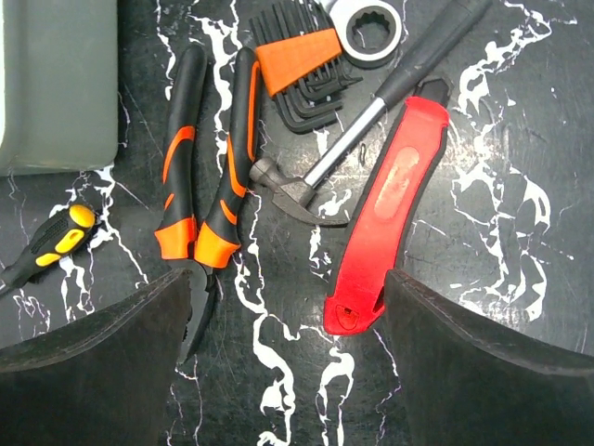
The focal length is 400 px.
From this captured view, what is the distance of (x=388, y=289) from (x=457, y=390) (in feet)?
0.19

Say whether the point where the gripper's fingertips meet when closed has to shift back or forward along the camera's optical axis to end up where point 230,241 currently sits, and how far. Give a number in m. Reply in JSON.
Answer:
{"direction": "forward", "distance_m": 0.096}

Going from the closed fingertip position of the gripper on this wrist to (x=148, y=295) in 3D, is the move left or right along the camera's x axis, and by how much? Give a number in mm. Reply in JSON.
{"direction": "left", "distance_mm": 37}

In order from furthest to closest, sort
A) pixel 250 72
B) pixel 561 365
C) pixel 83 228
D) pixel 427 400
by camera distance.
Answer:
pixel 83 228 > pixel 250 72 > pixel 427 400 > pixel 561 365

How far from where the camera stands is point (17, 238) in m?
0.29

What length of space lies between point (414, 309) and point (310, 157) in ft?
0.51

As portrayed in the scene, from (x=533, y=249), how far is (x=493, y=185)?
0.04m

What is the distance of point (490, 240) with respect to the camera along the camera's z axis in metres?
0.23

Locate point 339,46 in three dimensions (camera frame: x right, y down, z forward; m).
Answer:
(0.025, -0.103, 0.237)

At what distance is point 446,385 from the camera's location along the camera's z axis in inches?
3.57

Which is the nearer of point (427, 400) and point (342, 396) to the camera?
point (427, 400)

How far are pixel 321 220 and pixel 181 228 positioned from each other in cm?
8.7

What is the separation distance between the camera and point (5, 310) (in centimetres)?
29.7

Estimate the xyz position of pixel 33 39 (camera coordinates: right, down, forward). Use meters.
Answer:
(-0.124, -0.086, 0.186)

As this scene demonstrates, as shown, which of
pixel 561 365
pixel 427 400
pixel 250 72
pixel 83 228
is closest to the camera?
pixel 561 365

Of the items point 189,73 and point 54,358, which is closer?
point 54,358

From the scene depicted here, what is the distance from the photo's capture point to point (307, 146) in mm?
253

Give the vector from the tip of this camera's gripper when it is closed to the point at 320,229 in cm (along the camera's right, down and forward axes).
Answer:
(1.9, -1.6, 10.3)

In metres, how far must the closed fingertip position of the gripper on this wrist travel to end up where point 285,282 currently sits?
0.11

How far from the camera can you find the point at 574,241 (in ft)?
0.74

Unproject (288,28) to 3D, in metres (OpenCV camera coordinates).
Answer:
(-0.006, -0.120, 0.249)

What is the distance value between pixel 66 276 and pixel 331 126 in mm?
215

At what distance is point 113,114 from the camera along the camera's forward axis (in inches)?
10.19

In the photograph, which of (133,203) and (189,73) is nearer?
(189,73)

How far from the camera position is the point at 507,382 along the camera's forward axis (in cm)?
6.6

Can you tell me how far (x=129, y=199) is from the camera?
27.6 cm
